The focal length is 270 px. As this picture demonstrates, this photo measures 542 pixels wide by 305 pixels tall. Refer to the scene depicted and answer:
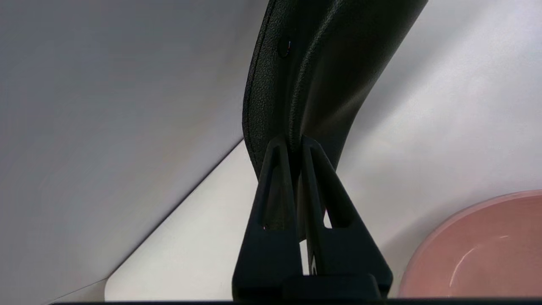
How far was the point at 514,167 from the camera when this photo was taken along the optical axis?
192 millimetres

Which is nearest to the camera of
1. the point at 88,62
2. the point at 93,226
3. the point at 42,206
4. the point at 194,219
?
the point at 88,62

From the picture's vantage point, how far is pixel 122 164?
0.217 meters

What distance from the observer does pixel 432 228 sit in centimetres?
21.2

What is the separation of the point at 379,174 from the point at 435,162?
1.70 inches

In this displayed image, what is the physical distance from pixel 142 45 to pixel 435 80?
0.211 meters

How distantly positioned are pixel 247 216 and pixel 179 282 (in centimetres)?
12.2

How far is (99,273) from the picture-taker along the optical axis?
341mm

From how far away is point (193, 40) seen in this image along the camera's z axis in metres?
0.168

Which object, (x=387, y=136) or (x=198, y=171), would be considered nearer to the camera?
(x=387, y=136)

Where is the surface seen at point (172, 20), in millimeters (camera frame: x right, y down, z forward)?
(-57, -76, 151)

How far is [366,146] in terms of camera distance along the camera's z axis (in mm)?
235

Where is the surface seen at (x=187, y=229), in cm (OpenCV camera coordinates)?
(-10.0, 8.3, 31.1)

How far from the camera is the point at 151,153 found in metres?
0.227

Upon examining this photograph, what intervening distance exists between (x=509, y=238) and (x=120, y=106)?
0.269 metres

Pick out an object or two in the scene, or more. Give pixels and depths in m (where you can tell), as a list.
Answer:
- case (321, 64)
- pink bowl (479, 250): 0.185 m

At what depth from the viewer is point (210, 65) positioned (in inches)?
7.54

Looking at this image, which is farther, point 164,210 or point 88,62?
point 164,210
